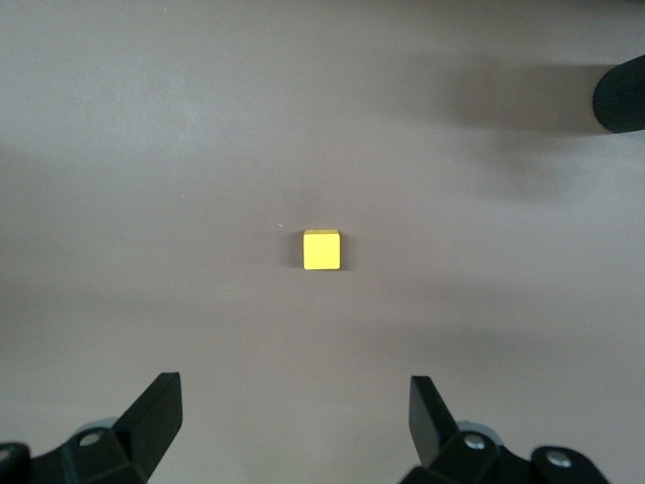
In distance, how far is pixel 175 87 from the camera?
548 mm

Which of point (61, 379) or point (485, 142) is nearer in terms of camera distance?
point (485, 142)

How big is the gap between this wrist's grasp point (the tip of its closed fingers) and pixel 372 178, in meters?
0.44

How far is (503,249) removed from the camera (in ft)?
1.93

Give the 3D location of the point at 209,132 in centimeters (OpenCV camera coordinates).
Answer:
(-16.6, -15.9, 55.8)

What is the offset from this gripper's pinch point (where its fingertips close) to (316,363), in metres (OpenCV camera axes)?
(-0.002, 0.130, 0.454)

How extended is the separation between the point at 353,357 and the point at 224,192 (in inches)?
12.72

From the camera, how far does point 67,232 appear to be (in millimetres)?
581

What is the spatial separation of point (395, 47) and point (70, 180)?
0.51 metres

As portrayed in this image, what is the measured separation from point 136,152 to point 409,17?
0.43 m

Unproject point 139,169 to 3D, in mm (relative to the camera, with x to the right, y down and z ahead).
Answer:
(-271, -108, 566)

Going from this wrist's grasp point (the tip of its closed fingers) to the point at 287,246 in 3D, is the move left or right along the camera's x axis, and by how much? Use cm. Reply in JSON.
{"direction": "left", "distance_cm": 4.5}

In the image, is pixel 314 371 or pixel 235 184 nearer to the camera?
pixel 235 184

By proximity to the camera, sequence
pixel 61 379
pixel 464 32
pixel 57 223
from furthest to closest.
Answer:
1. pixel 61 379
2. pixel 57 223
3. pixel 464 32

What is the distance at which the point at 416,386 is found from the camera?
0.492 feet

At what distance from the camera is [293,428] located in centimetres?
63.6

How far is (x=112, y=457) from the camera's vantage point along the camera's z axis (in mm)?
107

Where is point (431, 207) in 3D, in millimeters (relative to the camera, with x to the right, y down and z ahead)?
(158, -54, 578)

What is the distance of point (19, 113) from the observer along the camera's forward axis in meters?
0.55

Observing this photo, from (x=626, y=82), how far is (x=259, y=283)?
1.814ft

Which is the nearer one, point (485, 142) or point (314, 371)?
point (485, 142)

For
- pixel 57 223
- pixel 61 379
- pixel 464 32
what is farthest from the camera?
pixel 61 379

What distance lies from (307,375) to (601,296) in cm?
47.6

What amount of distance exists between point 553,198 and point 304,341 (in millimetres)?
435

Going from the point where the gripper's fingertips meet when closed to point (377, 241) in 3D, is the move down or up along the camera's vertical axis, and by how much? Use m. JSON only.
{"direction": "up", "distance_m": 0.063}

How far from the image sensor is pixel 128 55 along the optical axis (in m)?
0.54

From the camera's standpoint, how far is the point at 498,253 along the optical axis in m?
0.59
